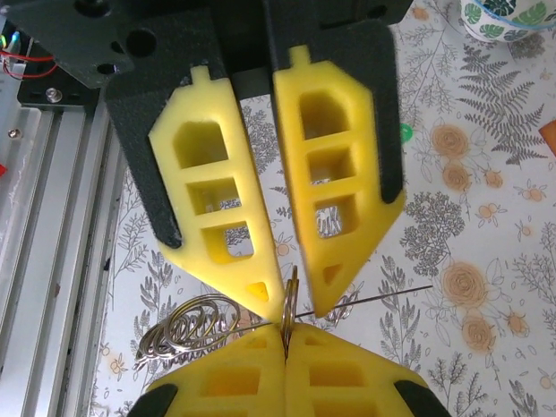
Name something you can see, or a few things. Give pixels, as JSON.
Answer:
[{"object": "keyring", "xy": [292, 293]}]

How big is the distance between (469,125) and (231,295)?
372 mm

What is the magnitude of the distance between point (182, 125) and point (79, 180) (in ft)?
0.955

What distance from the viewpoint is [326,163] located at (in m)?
0.087

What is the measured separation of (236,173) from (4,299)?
0.301 m

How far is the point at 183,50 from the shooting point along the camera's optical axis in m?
0.072

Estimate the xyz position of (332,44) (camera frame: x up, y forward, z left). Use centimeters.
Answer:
(3.4, 7.2, -1.1)

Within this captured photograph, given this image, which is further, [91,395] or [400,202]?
[91,395]

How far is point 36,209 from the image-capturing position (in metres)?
0.305

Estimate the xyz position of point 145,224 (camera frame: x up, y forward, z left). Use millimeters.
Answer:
(-14, 307, 116)

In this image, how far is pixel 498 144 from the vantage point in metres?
0.363

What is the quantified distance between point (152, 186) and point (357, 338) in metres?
0.256

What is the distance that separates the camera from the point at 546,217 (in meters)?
0.339

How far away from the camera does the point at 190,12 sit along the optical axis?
0.236ft

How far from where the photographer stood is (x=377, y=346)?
0.287 m

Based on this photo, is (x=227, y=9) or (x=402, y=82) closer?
(x=227, y=9)

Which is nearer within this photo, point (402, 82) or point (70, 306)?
point (70, 306)

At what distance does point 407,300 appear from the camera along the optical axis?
30.2cm
